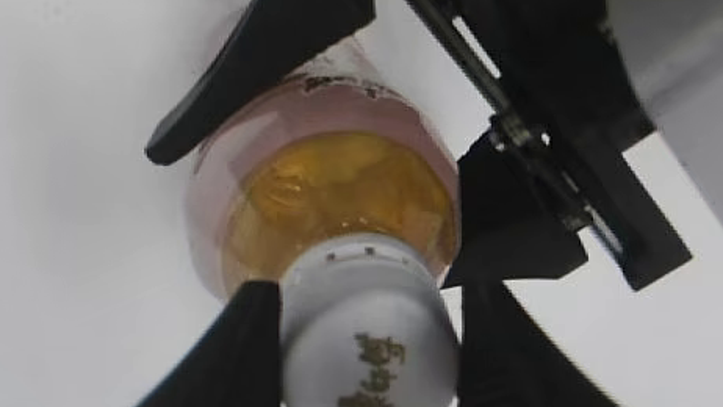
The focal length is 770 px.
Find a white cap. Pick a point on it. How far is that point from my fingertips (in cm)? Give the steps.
Where the fingertips would meet: at (373, 344), depth ≈ 12.1 cm
White cap: at (368, 332), depth ≈ 10.9 cm
Ahead = object depth - fingertip depth = 10.9 - 12.1 = -1.2 cm
Right of the fingertips ≈ -0.1 cm
Down from the fingertips ≈ -0.4 cm
Distance = √(ahead² + right² + down²) = √((-1.2)² + (-0.1)² + (-0.4)²) = 1.3 cm
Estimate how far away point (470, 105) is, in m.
0.369
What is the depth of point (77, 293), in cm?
31.8
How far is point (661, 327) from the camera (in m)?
0.490
